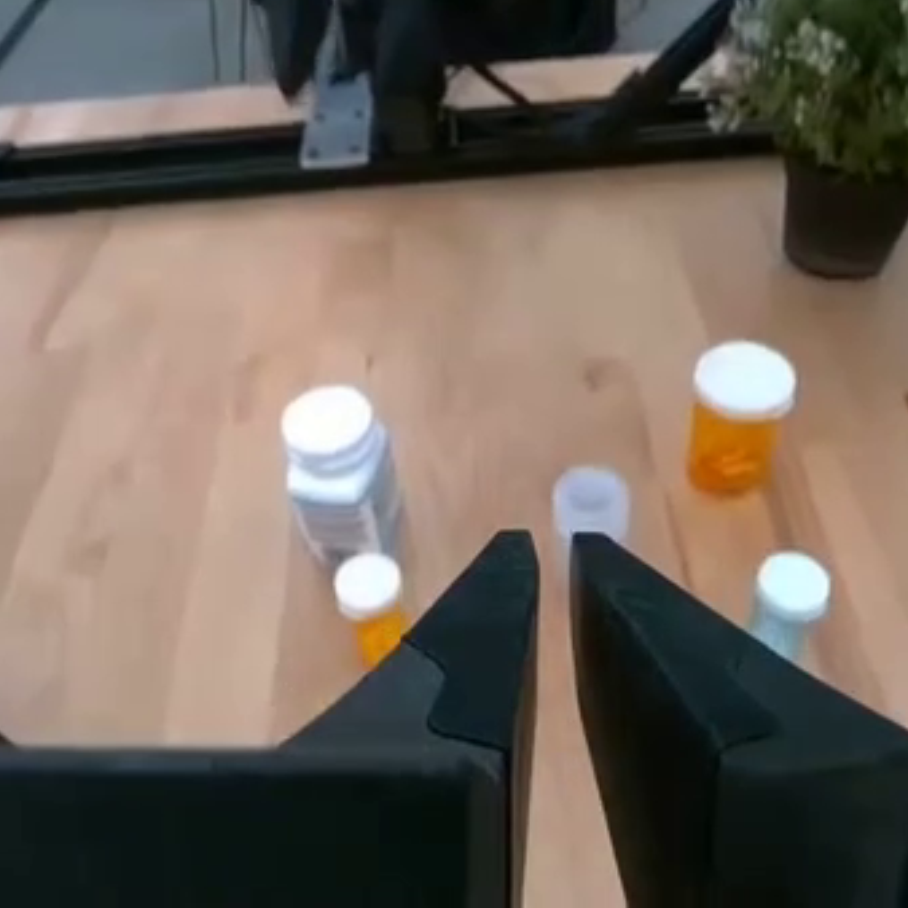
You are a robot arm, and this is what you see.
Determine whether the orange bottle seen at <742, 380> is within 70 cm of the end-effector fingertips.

yes

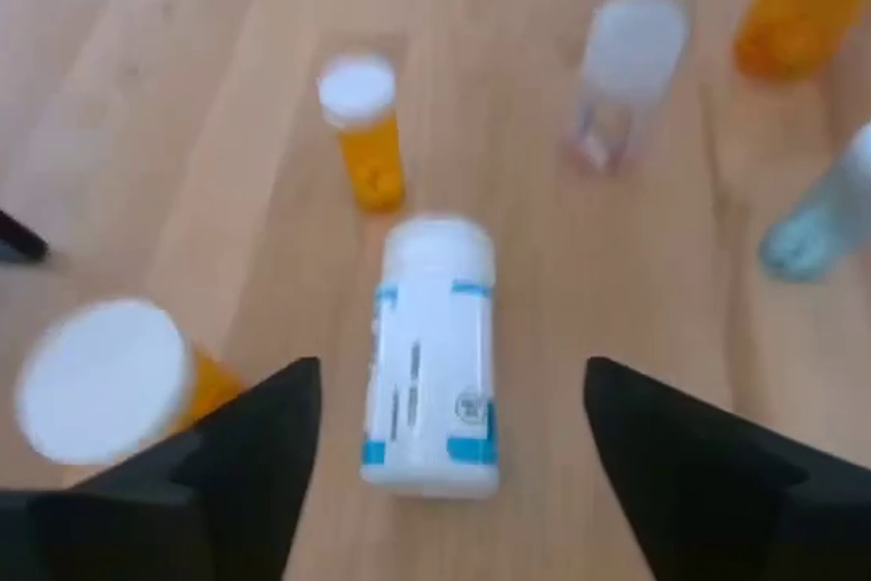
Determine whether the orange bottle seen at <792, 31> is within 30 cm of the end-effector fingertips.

yes

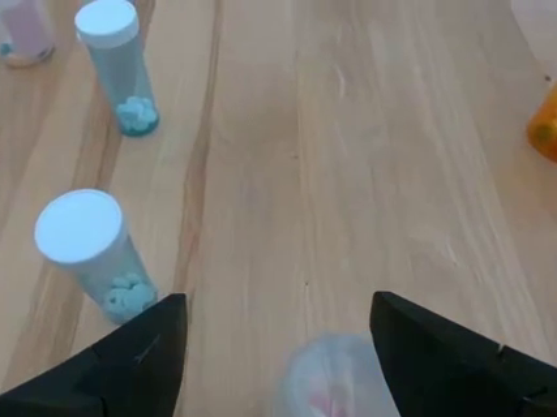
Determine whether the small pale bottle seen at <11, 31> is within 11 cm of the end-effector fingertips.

no

